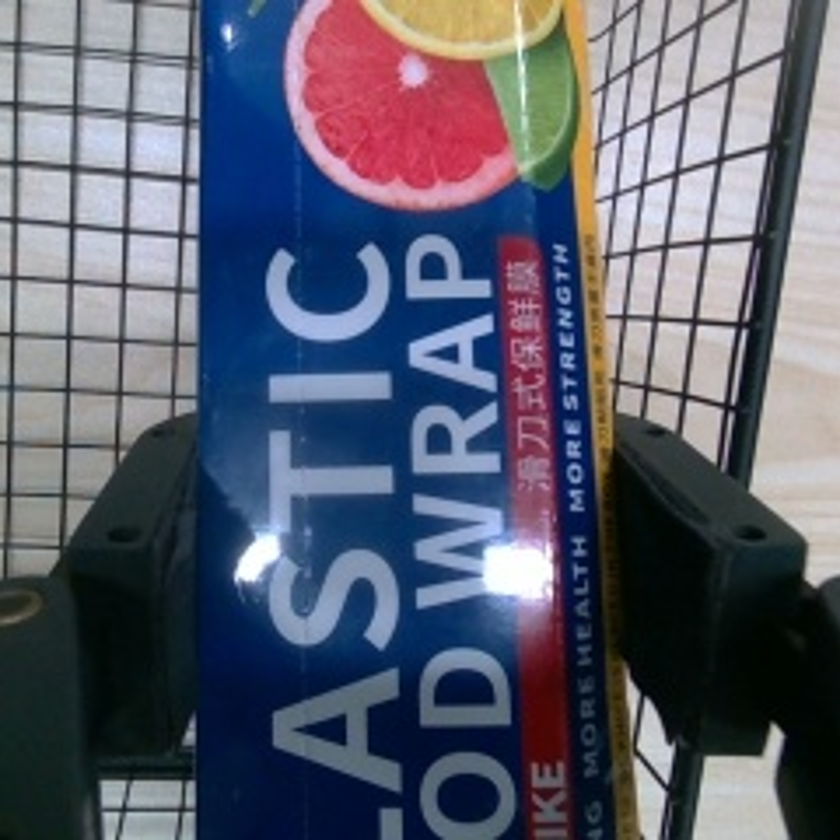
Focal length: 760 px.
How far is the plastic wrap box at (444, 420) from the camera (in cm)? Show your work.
Real size: about 4.0 cm
Opposite edges: (201, 420), (610, 420)
Size in the image = 610 - 201 = 409 px
Depth = focal length * real size / size in the image = 760 * 4.0 / 409 = 7.4 cm
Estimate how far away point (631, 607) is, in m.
0.079
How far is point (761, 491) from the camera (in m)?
0.205
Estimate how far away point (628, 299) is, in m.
0.192
